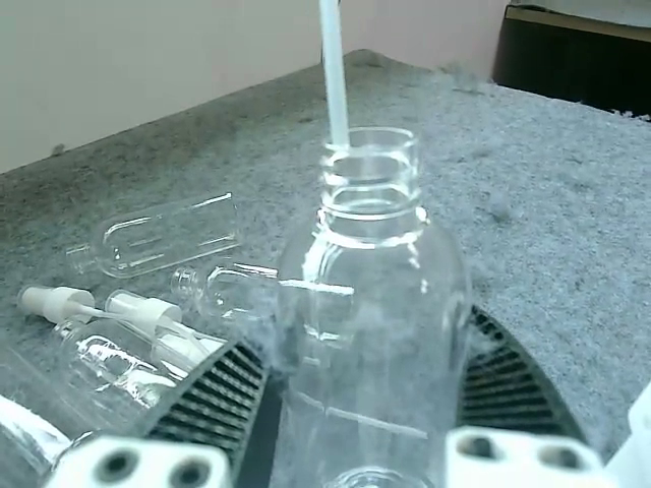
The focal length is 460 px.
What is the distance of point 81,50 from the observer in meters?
0.433

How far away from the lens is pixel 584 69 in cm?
100.7

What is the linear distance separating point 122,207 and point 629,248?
0.393 meters

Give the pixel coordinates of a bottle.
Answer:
(371, 336)

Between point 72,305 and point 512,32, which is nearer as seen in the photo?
point 72,305

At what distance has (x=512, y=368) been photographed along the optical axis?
0.322 feet

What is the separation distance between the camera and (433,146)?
1.535 ft

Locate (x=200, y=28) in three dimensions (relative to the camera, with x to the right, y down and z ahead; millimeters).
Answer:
(-139, -240, 517)

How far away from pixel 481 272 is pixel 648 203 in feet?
0.606

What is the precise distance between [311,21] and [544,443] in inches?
25.83

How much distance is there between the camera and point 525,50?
1076 mm

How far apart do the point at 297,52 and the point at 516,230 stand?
1.394 feet

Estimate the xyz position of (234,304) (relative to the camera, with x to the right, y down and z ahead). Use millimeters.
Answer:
(-58, 39, 291)

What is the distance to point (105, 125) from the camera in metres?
0.480

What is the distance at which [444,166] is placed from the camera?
43.7 centimetres

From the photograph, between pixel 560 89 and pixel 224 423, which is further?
pixel 560 89

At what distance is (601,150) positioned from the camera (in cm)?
46.4

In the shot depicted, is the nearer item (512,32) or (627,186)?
(627,186)
